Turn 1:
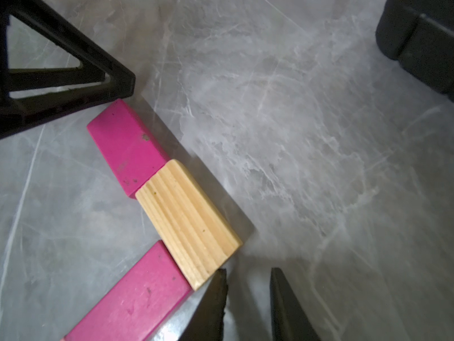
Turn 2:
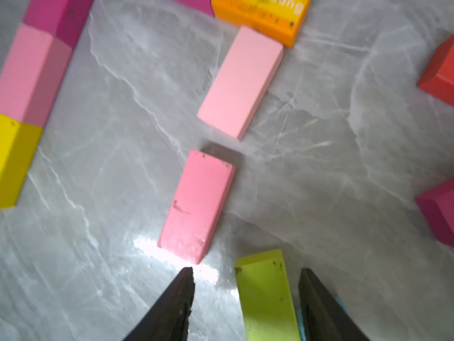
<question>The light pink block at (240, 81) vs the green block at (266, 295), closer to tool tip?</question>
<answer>My pick is the green block.</answer>
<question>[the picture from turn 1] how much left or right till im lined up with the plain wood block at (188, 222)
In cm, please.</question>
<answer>Around 3.1 cm to the left.</answer>
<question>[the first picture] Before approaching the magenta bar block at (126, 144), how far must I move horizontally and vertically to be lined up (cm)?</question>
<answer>The offset is 7.4 cm to the left and 4.8 cm up.</answer>
